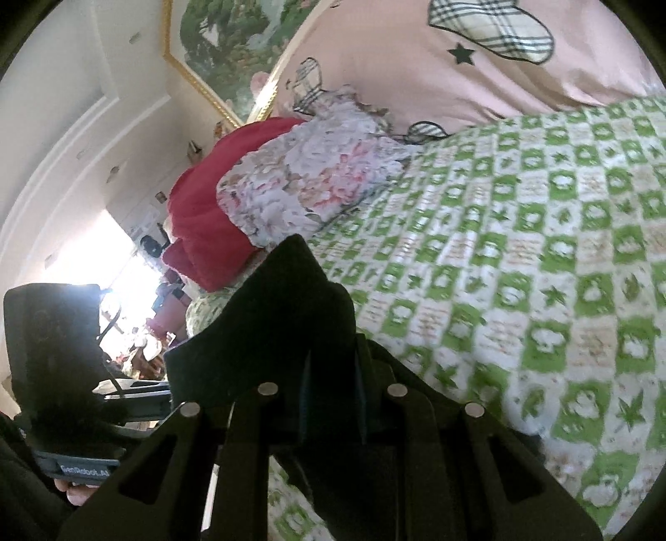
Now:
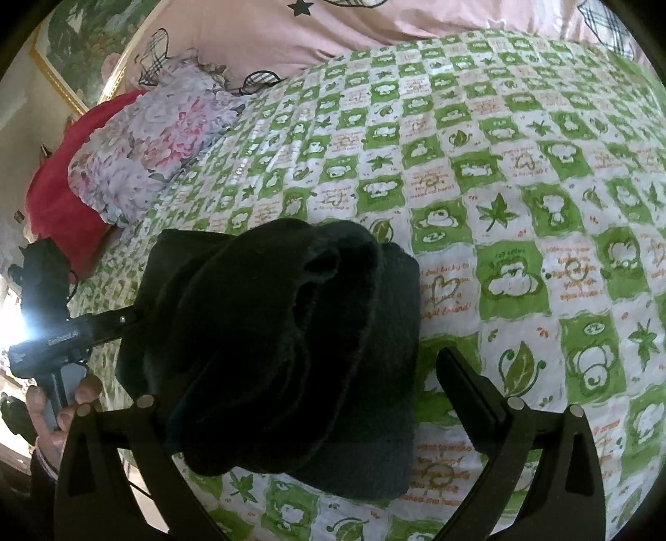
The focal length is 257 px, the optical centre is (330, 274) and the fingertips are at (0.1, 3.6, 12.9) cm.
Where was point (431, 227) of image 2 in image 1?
[576, 412]
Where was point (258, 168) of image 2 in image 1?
[427, 253]
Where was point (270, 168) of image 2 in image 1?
[441, 260]
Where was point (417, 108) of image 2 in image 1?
[595, 221]
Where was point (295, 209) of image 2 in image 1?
[462, 334]
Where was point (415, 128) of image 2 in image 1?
[592, 254]
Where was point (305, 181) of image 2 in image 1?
[477, 298]
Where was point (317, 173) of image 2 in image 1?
[490, 290]
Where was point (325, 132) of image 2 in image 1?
[502, 230]
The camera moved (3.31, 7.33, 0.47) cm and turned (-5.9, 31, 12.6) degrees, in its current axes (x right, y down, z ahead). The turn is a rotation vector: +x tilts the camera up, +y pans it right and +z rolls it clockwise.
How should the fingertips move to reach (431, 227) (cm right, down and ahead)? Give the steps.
Same point in image 1: (576, 412)
Lens distortion: too large to triangulate
Estimated depth ≈ 15.1 cm
Right of the camera ≈ 6.4 cm
Down from the camera ≈ -2.9 cm
From the fingertips = (right, down, depth) − fingertips = (6.4, -2.9, 15.1) − (0.1, 3.6, 12.9) = (6.3, -6.5, 2.2) cm
Between the fingers? no
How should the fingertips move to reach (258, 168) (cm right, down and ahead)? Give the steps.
Same point in image 1: (427, 253)
Lens distortion: too large to triangulate
Estimated depth ≈ 30.1 cm
Right of the camera ≈ -9.3 cm
Down from the camera ≈ -13.6 cm
From the fingertips = (right, down, depth) − fingertips = (-9.3, -13.6, 30.1) − (0.1, 3.6, 12.9) = (-9.4, -17.2, 17.2) cm
Between the fingers? no
